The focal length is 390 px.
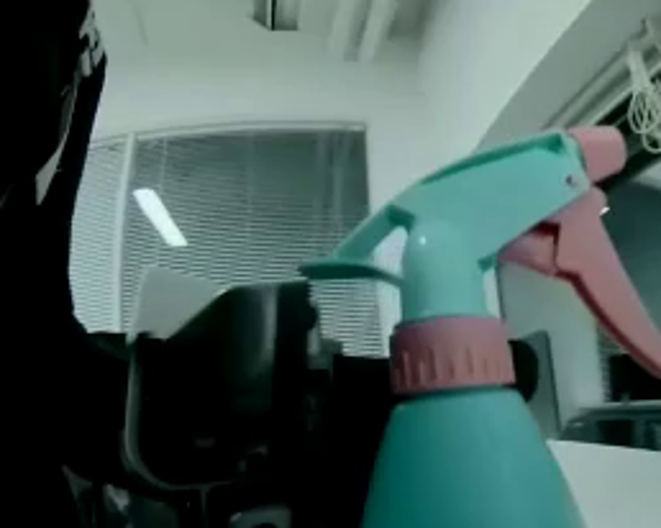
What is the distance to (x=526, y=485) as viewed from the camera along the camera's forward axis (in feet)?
0.186

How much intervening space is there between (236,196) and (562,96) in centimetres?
145.7

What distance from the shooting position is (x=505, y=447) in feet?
0.205

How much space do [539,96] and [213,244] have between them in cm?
147.2

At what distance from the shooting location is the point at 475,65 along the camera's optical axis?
1.423 metres

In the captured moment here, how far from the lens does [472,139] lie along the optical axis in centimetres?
141.3

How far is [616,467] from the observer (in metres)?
0.359

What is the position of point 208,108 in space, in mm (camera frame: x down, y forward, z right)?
(-794, 2161, -630)

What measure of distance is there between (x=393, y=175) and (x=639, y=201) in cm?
115.3

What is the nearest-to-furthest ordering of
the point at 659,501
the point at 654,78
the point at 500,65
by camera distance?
the point at 659,501 → the point at 654,78 → the point at 500,65

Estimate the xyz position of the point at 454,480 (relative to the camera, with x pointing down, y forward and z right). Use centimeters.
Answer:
(3.8, 6.0, 2.1)

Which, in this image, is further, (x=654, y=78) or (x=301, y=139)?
(x=301, y=139)

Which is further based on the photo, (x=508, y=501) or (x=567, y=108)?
(x=567, y=108)

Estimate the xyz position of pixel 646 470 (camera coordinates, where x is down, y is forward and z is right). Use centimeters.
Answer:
(22.6, 31.3, 37.4)

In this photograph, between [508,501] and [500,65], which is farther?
[500,65]

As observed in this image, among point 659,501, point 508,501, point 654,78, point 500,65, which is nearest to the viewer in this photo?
point 508,501

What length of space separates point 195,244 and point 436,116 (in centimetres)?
122.6

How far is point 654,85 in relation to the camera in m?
0.738

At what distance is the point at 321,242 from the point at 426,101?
87.3 cm

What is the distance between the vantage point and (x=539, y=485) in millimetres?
57

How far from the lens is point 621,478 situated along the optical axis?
31.6cm

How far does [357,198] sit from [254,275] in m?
0.592

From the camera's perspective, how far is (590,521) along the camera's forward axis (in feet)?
0.732
